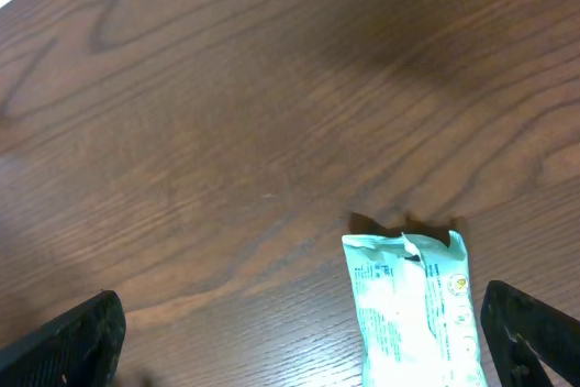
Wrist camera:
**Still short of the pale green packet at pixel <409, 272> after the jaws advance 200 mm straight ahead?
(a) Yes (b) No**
(b) No

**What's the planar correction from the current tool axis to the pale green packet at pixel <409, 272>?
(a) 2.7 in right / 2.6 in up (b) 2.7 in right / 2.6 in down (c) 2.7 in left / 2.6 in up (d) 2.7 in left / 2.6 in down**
(b) 2.7 in right / 2.6 in down

